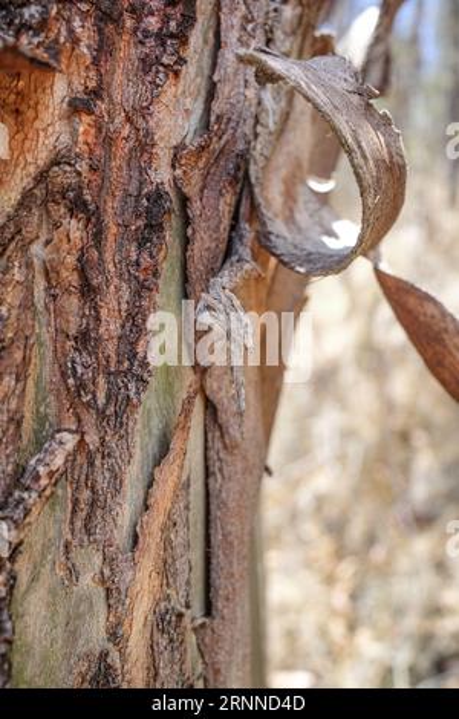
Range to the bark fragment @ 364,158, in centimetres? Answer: 56.5 centimetres
